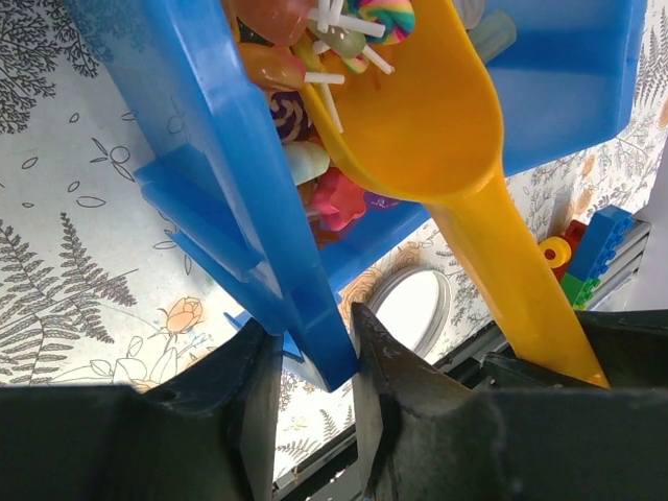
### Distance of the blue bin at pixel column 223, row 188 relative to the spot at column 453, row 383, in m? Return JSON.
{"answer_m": 0.055}

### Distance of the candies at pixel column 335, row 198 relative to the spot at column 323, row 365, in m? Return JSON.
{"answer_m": 0.067}

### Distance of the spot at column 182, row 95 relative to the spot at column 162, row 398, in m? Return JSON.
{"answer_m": 0.048}

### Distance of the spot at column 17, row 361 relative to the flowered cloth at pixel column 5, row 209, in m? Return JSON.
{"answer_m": 0.061}

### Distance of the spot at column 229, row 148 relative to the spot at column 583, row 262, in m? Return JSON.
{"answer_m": 0.411}

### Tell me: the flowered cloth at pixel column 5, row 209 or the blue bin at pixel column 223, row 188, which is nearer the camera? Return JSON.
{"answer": "blue bin"}

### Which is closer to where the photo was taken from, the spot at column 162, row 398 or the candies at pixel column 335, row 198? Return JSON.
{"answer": "spot at column 162, row 398"}

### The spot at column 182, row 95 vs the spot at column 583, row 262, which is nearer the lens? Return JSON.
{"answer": "spot at column 182, row 95"}

